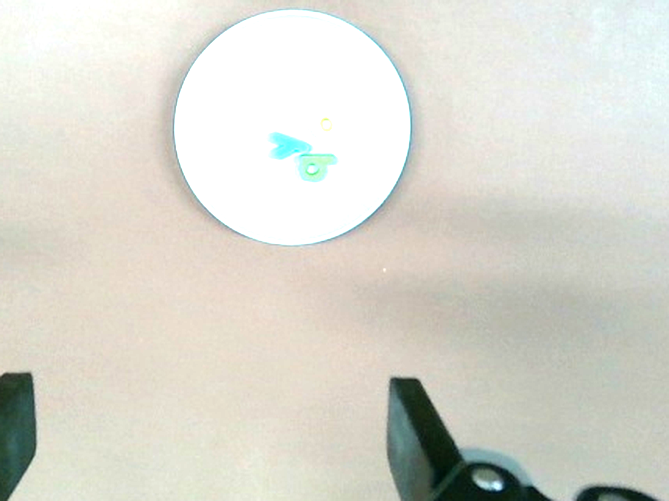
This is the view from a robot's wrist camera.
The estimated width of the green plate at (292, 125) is 0.200 metres.
